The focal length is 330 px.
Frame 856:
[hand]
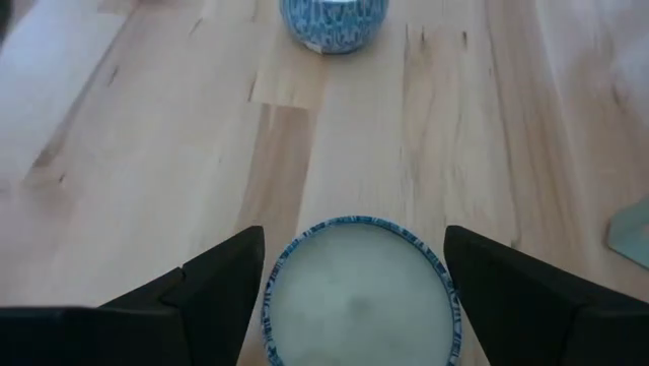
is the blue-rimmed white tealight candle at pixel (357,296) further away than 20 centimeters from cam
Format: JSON {"answer": false}
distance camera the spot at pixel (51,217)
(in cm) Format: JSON {"answer_cm": 15}
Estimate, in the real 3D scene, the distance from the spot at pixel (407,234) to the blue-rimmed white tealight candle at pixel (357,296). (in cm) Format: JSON {"answer_cm": 3}
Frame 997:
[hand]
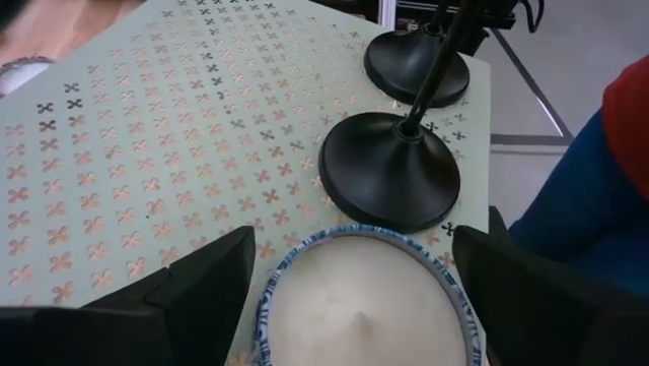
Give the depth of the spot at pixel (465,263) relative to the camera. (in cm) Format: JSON {"answer_cm": 10}
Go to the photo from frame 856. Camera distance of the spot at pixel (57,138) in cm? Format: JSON {"answer_cm": 17}
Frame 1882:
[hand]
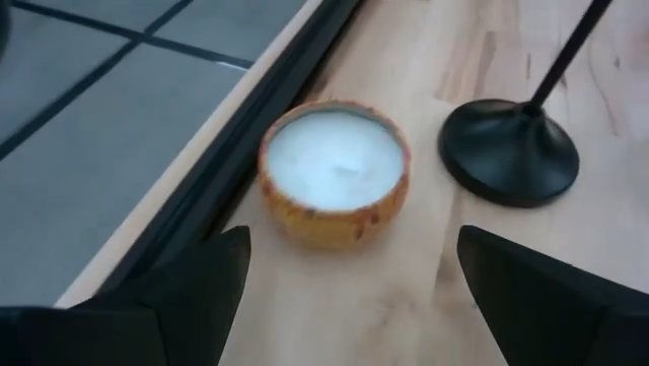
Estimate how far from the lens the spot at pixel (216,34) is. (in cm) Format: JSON {"answer_cm": 182}
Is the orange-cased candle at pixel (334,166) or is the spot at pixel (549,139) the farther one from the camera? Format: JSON {"answer": "spot at pixel (549,139)"}
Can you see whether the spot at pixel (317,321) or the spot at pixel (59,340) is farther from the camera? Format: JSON {"answer": "spot at pixel (317,321)"}
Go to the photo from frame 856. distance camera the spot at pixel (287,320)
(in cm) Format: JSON {"answer_cm": 10}
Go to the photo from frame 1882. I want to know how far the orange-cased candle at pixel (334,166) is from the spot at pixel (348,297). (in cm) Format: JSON {"answer_cm": 6}
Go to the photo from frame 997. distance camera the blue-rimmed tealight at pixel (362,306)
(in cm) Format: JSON {"answer_cm": 10}
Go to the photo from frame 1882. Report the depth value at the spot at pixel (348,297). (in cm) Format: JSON {"answer_cm": 14}
